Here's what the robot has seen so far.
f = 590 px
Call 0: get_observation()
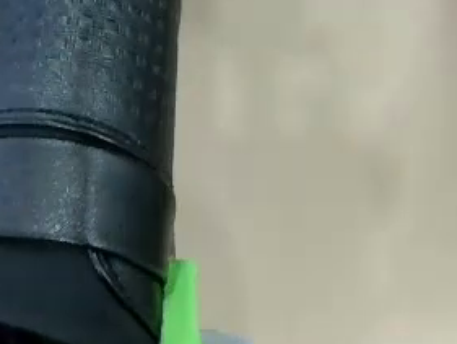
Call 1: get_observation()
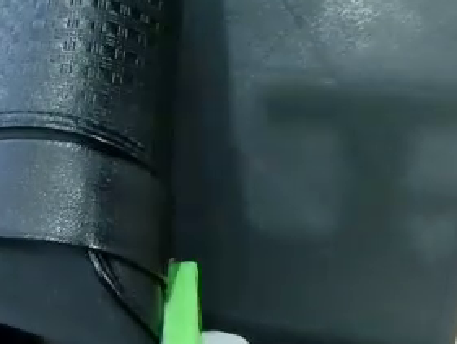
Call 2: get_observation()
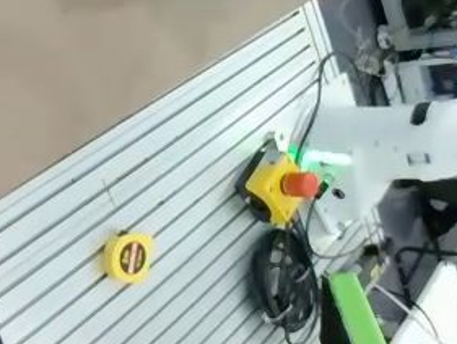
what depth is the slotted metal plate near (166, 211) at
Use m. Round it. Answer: approx. 0.75 m
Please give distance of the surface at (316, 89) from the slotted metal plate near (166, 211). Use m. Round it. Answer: approx. 0.38 m
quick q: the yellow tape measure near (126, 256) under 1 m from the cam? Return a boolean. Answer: true
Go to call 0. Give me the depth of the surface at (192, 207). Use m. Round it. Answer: approx. 0.37 m
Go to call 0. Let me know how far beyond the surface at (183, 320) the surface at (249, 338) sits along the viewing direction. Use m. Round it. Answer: approx. 0.25 m
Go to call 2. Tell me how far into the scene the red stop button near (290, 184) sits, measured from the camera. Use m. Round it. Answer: approx. 0.82 m
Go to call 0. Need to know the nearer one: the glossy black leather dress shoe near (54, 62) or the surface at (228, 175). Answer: the glossy black leather dress shoe near (54, 62)
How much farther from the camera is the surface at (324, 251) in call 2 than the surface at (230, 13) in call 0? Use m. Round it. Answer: 0.65 m
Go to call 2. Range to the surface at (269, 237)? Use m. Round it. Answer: approx. 0.88 m
